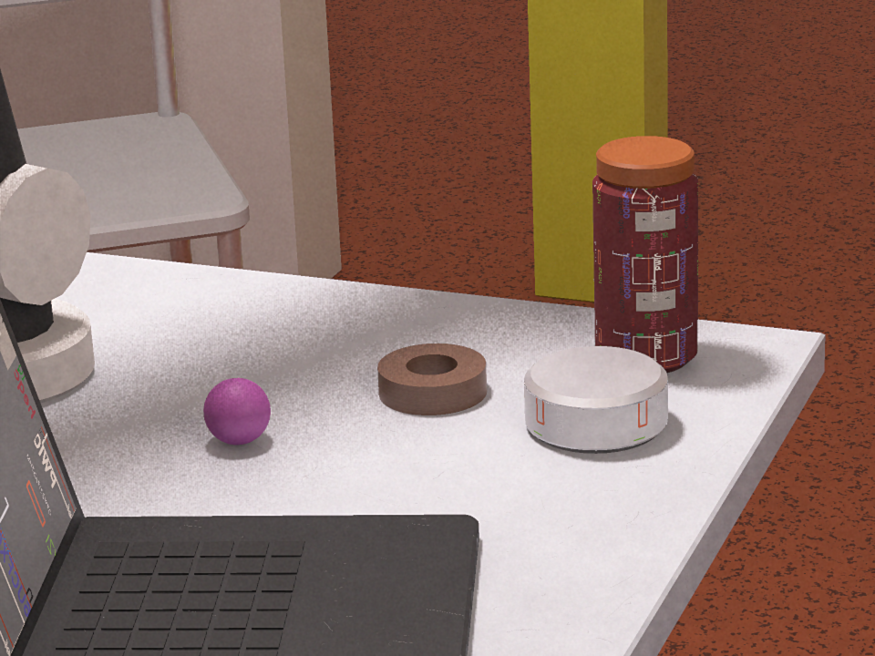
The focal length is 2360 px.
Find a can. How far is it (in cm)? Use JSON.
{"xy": [596, 399], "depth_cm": 135.8}
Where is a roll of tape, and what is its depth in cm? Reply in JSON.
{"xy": [432, 379], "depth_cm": 143.2}
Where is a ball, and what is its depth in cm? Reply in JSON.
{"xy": [237, 411], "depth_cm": 137.8}
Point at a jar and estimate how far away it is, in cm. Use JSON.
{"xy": [646, 249], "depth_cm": 143.2}
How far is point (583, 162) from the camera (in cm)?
353.3
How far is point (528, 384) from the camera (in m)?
1.387
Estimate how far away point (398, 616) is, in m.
1.181
